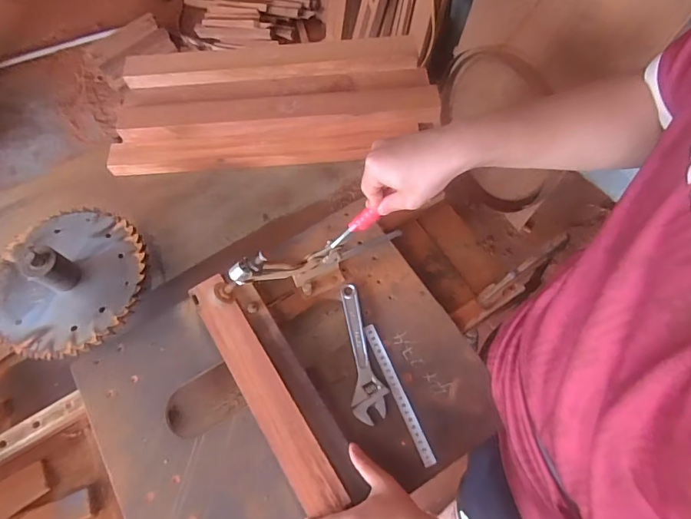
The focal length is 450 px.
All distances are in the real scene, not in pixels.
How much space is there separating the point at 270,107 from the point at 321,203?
199 mm

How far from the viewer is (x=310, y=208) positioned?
2.660ft

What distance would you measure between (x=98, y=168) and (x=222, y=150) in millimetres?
273

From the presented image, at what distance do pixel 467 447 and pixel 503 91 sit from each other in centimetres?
114.1

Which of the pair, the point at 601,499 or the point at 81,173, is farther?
the point at 81,173

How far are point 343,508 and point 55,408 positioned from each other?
0.448 metres

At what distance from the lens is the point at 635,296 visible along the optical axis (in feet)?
1.040

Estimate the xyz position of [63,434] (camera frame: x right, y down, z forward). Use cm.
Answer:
(-42.3, 26.3, 67.6)

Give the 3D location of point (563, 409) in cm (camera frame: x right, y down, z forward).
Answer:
(19.6, 13.5, 40.7)

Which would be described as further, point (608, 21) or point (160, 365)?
point (608, 21)

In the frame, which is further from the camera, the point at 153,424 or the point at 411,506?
the point at 153,424

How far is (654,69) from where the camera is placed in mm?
406

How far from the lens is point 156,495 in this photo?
1.928 ft

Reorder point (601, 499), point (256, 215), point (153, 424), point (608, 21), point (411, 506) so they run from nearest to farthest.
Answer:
point (601, 499) → point (411, 506) → point (153, 424) → point (256, 215) → point (608, 21)

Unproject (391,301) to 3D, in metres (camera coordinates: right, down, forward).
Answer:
(0.070, 0.063, 0.676)

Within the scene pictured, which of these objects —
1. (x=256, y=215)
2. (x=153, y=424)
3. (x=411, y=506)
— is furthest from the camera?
(x=256, y=215)

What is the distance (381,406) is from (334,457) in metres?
0.091

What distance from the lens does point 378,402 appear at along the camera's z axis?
0.609 meters

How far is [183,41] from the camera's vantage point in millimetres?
2179

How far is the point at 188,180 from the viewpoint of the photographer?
85.2 cm

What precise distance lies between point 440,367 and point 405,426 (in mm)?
94

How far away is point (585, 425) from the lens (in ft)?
1.281

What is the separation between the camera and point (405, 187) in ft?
1.530
